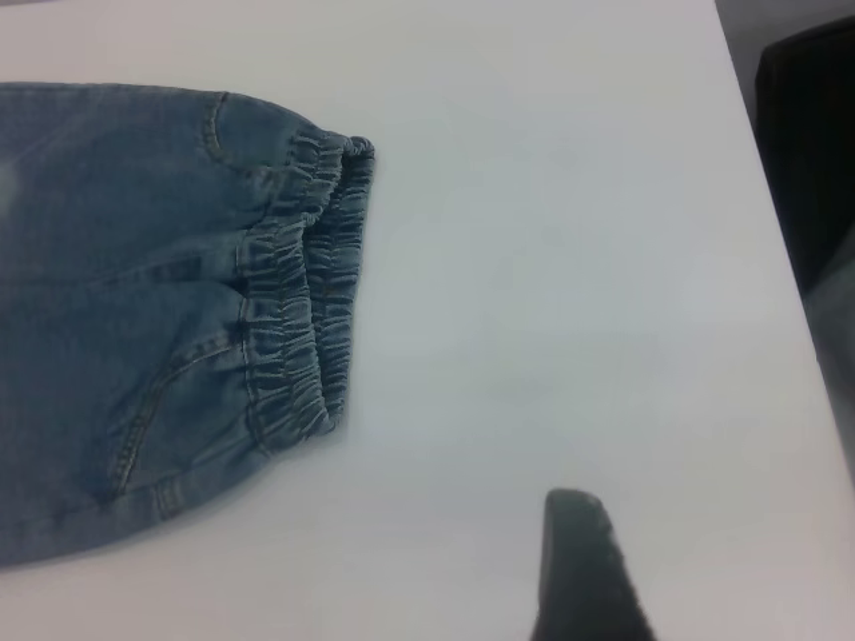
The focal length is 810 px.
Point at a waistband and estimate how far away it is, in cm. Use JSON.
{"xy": [301, 306], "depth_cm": 48.2}
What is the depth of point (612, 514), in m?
0.423
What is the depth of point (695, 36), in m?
0.594
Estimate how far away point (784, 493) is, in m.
0.420
